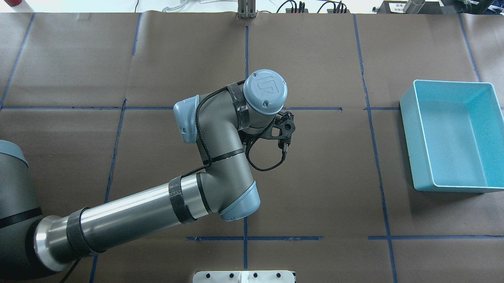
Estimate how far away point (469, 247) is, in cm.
76.0
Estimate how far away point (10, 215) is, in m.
0.43
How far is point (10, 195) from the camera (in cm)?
44.4
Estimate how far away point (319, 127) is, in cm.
88.1
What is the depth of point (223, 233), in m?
0.76
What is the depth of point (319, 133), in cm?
86.8
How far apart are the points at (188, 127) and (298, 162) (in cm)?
46.7
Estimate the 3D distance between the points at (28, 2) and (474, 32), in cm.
181.0
